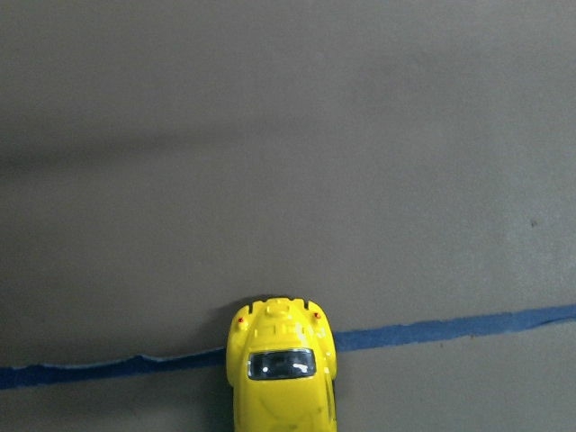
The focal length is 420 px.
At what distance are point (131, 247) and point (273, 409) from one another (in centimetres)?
9.7

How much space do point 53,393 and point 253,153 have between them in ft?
0.48

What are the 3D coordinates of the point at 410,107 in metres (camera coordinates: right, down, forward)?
(0.058, -0.051, 0.200)

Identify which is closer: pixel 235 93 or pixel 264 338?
pixel 264 338

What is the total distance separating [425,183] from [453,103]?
0.135 feet

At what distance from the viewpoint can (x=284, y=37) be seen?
19.8 cm

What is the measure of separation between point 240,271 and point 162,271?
0.04 meters

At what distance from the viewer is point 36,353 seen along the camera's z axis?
7.56 inches

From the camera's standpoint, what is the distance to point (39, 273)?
0.19 meters

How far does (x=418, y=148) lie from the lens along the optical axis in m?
0.20

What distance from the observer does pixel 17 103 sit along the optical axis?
0.19 m

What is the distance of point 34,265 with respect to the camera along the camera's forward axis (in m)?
0.19

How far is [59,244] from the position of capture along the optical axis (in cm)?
19.3

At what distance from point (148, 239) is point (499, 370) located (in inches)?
7.01

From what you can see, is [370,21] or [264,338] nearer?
[264,338]

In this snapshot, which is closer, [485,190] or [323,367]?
[323,367]

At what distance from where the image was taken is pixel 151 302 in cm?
19.4

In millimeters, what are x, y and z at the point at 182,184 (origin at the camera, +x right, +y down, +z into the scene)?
(-50, -14, 196)

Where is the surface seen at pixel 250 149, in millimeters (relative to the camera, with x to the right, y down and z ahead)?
(-18, -31, 197)

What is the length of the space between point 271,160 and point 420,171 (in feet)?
0.23

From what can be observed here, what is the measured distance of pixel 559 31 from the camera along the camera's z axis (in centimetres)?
20.3
